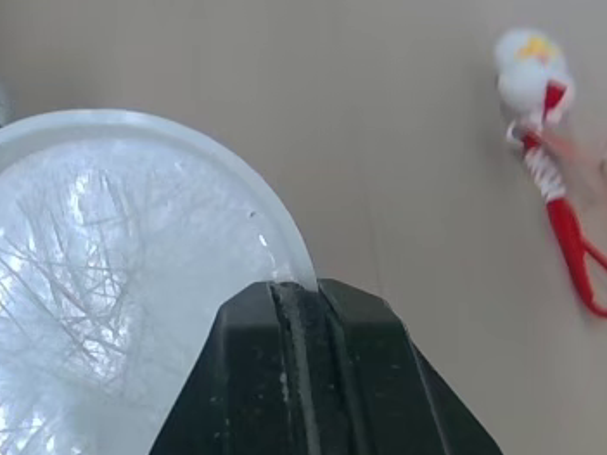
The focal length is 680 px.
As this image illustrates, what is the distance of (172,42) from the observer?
1.275ft

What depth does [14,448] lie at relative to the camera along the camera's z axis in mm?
99

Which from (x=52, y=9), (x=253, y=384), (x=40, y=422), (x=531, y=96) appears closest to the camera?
(x=253, y=384)

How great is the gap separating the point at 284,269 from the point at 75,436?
0.04m

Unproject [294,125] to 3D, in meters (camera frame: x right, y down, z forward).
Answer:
(-0.006, -0.059, 0.398)

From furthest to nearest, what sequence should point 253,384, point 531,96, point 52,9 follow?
point 531,96 → point 52,9 → point 253,384

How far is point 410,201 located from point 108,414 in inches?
12.63

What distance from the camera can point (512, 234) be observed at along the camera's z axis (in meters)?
0.43

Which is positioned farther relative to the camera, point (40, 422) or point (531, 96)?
point (531, 96)

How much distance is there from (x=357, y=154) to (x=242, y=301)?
0.33 m

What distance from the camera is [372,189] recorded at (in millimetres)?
399

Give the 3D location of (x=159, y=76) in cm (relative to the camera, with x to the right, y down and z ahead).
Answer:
(-8.0, -8.3, 37.3)

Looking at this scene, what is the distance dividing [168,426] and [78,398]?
0.145ft

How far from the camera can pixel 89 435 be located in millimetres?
102

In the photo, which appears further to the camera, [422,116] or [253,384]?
[422,116]

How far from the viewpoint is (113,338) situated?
0.346 feet

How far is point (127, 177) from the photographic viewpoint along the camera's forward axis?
10.9cm

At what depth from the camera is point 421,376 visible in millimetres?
71

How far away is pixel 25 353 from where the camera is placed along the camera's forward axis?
102 millimetres

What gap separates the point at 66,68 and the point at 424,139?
0.22 meters

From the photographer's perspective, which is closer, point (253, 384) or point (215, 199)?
point (253, 384)

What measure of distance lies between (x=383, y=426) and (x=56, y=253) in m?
0.06

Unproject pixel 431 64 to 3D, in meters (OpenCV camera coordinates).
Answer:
(0.086, -0.111, 0.476)
